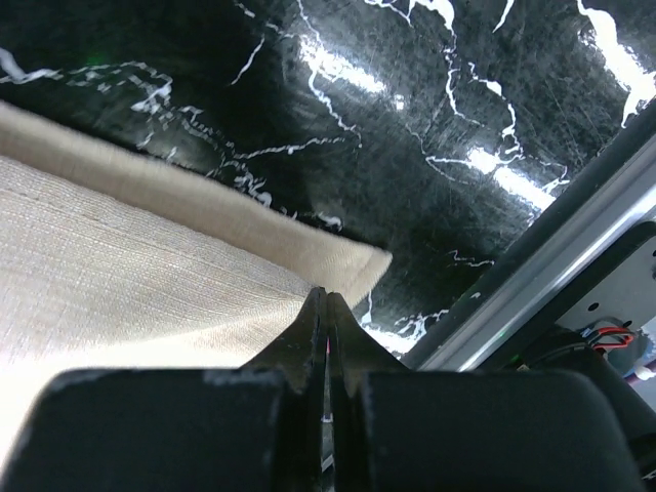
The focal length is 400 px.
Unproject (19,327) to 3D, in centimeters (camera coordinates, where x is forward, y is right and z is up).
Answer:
(14.3, -11.3, -2.8)

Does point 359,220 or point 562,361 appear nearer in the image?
point 359,220

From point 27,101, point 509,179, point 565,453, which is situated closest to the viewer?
point 565,453

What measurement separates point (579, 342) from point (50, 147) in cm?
25.7

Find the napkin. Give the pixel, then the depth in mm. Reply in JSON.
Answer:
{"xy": [154, 267], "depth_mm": 143}

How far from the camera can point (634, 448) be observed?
181 millimetres

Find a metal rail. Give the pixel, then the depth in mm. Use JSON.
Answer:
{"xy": [554, 246], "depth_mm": 211}

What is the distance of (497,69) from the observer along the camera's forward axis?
133 millimetres

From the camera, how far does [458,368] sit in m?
0.24

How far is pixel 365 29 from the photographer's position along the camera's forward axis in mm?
116

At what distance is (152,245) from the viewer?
140 mm

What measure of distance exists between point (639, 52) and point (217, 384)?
17.9 centimetres

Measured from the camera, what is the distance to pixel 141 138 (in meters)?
0.12

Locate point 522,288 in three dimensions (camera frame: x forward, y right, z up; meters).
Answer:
(0.222, 0.105, -0.021)

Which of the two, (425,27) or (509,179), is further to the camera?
(509,179)

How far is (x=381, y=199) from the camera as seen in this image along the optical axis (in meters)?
0.15

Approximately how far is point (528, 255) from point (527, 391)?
20.3 cm

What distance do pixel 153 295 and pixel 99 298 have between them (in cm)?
1.8

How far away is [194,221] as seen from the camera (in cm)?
14.2
